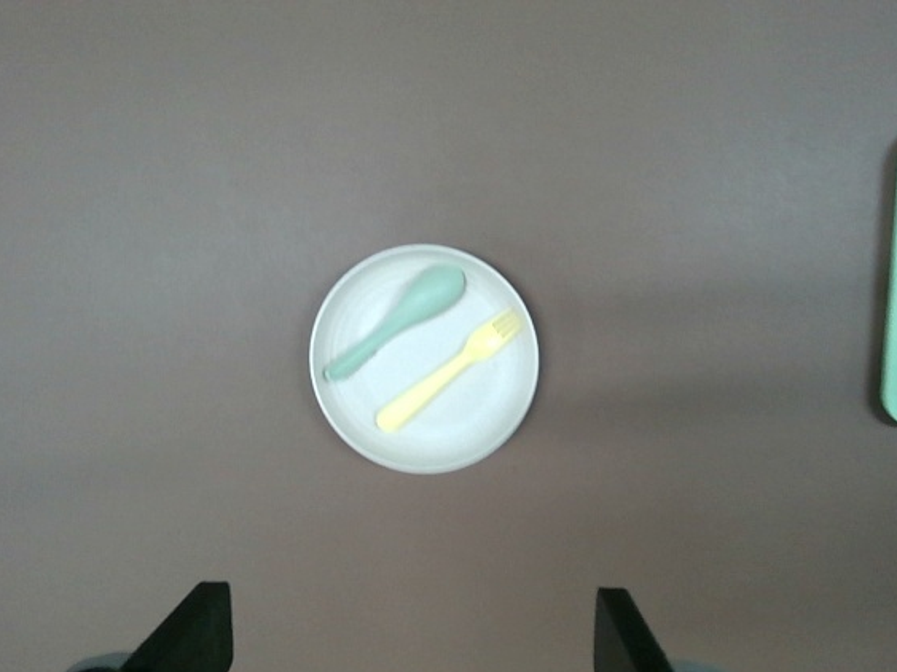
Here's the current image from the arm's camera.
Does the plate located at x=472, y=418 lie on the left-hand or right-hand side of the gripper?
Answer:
right
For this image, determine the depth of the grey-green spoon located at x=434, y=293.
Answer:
53.0 centimeters
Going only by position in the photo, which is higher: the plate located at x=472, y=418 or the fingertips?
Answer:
the plate located at x=472, y=418
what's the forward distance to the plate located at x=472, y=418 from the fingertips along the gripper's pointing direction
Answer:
40.0 centimeters
